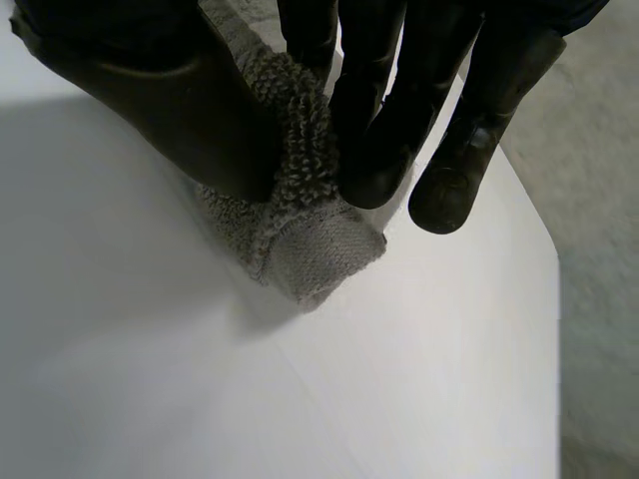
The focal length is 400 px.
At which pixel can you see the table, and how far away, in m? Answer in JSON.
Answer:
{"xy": [151, 379], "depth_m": 0.118}

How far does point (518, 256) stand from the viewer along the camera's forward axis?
43.3 centimetres

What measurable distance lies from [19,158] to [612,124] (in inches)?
24.56

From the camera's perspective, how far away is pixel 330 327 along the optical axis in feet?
0.576

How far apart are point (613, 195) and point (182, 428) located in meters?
0.621

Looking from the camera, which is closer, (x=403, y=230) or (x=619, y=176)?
(x=403, y=230)

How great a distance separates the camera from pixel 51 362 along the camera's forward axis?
0.103m

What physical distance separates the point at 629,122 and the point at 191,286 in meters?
0.592

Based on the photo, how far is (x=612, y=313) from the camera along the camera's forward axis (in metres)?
0.591

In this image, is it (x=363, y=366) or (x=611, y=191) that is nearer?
(x=363, y=366)

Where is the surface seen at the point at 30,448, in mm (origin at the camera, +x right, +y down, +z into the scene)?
(-71, 53, 97)

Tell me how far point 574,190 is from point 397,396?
50.7 centimetres

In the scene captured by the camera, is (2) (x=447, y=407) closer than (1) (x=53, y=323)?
No

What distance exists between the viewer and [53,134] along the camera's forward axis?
0.116 meters

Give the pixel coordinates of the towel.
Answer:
(311, 250)

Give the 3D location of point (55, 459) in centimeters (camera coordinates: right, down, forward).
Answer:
(-6.7, 5.7, 9.9)

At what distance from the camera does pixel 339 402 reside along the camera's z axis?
6.62 inches

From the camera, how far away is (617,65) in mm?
479

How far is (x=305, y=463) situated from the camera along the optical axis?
14.9cm
